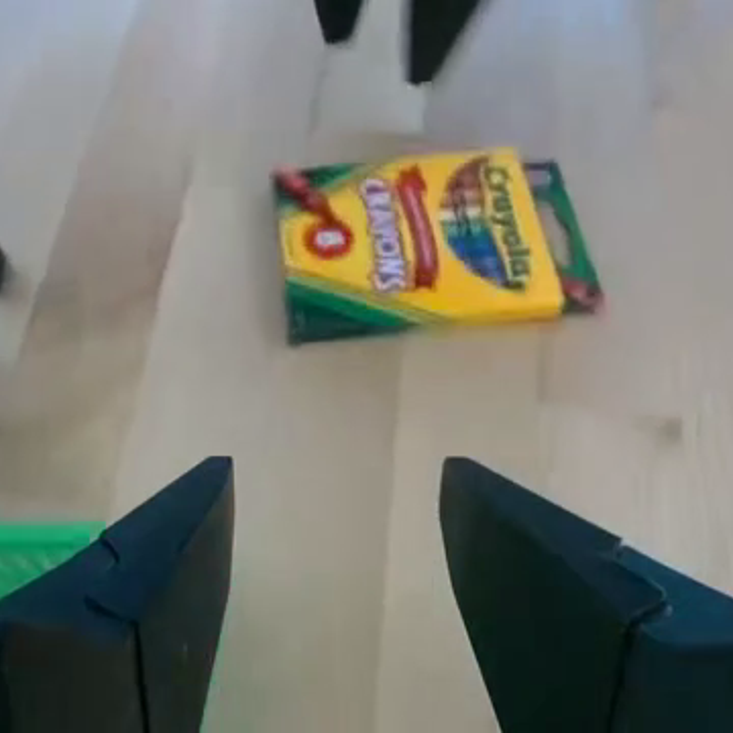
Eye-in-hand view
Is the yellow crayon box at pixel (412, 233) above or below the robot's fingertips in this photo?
above
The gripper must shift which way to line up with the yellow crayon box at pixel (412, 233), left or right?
right
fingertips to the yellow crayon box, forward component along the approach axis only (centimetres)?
15.1
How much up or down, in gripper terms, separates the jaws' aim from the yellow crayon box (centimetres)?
up: 2.1
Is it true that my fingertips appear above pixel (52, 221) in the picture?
no
